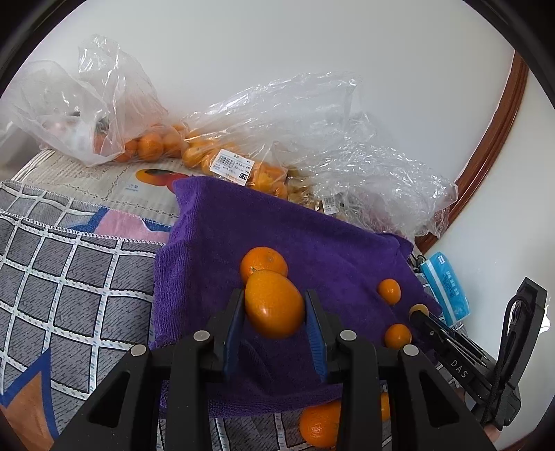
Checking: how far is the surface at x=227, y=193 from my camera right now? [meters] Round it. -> Roughly 0.21 meters from the viewpoint.
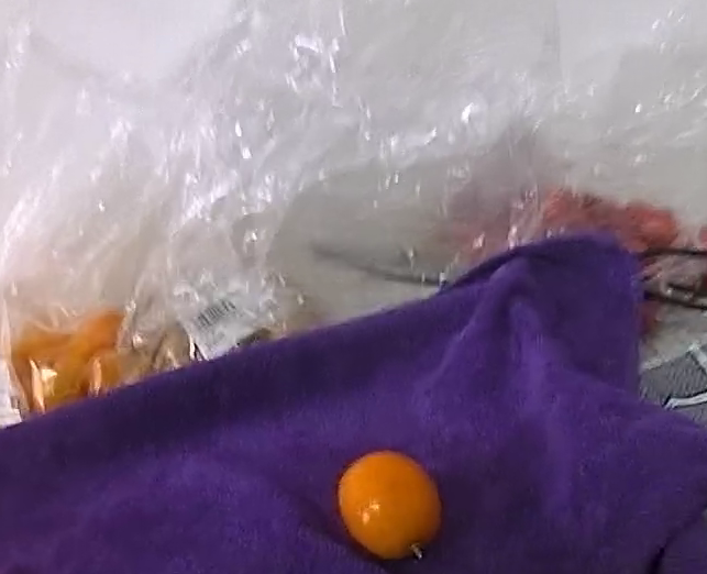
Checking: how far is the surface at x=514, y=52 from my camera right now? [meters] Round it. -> Roughly 0.26 meters from the viewpoint.
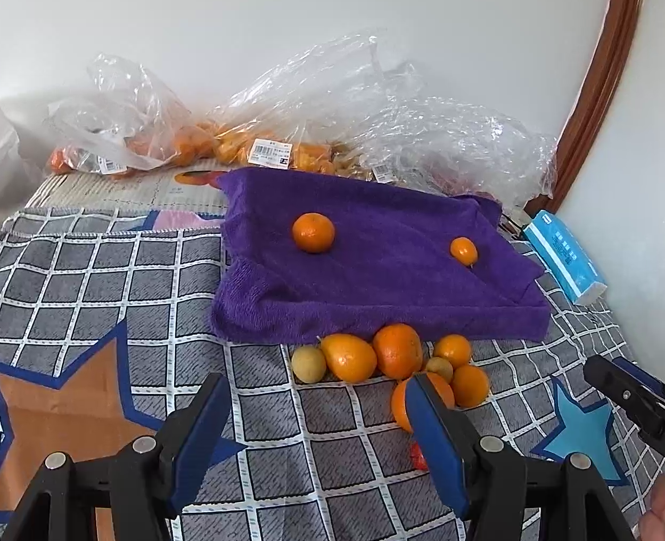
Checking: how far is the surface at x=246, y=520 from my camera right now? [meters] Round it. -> Roughly 0.13 meters from the viewpoint.
